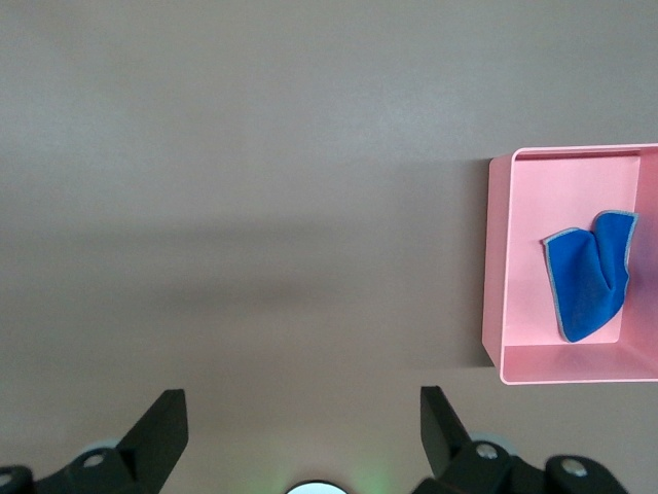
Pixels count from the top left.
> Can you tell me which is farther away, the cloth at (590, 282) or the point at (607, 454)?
The point at (607, 454) lies farther out.
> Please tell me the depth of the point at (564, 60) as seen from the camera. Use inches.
It's 21.9in away.
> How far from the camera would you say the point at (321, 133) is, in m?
Around 0.585m.
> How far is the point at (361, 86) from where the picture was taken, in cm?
57.1cm or so.
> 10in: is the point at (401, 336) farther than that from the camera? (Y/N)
Y
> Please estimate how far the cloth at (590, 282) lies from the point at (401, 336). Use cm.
Just about 28.9cm.
